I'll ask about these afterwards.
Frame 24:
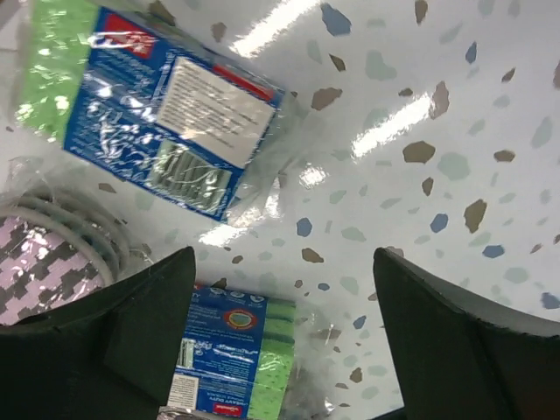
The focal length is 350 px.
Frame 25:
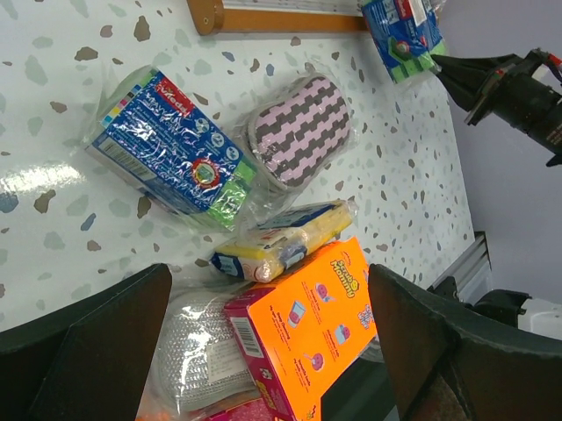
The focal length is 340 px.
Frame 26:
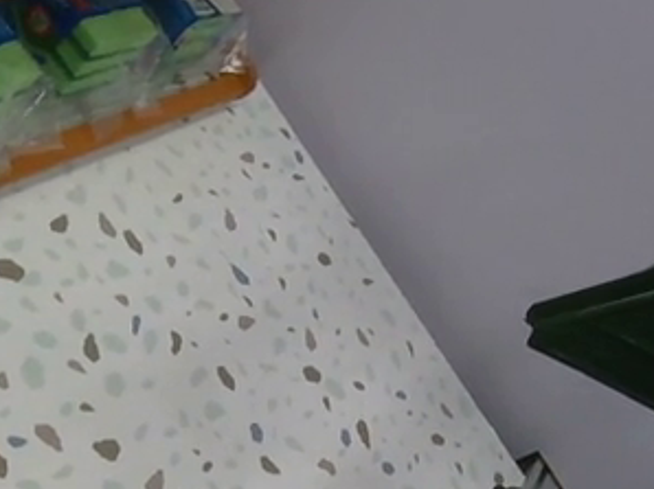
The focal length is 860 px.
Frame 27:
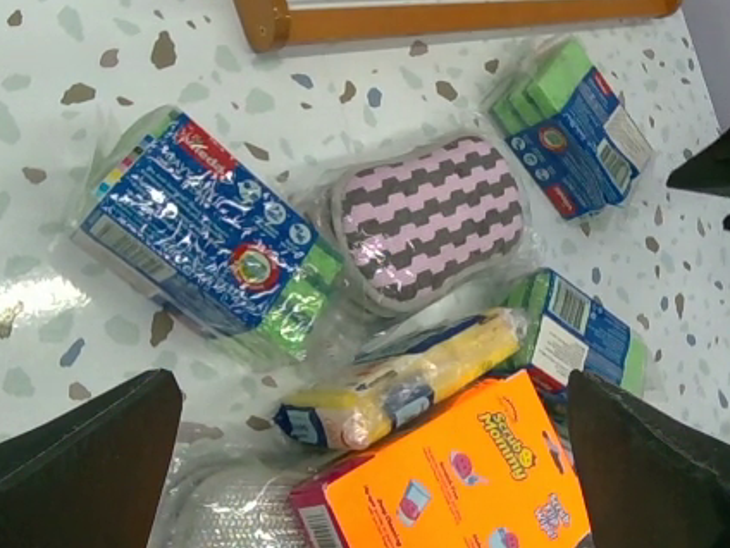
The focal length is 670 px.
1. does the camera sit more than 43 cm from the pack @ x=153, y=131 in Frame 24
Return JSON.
{"value": false}
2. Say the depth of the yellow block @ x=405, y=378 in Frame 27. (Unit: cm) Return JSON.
{"value_cm": 35.4}
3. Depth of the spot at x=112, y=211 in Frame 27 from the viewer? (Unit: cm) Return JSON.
{"value_cm": 29.9}
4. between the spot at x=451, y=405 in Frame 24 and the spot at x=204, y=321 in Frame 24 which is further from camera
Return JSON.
{"value": "spot at x=204, y=321 in Frame 24"}
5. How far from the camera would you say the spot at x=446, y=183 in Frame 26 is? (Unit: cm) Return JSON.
{"value_cm": 84.9}
